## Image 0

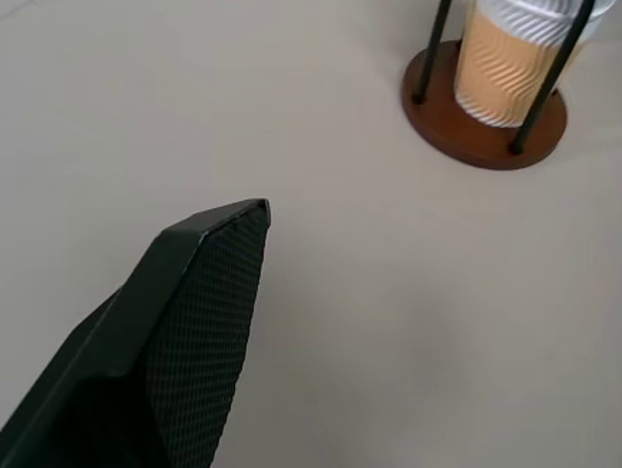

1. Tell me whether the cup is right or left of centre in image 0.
right
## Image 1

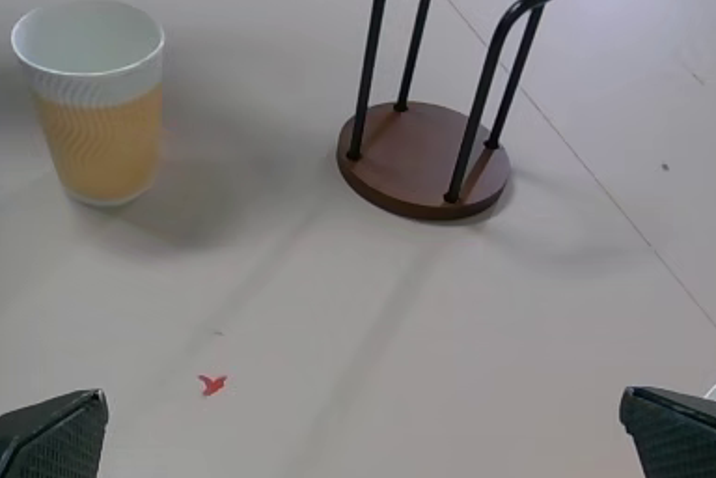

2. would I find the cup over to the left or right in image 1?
left
